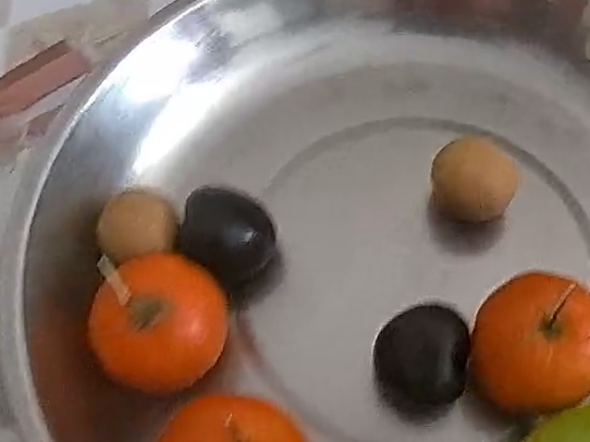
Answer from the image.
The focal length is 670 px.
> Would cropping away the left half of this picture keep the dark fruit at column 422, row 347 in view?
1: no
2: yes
2: yes
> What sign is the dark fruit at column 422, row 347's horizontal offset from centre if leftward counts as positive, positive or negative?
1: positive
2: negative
2: negative
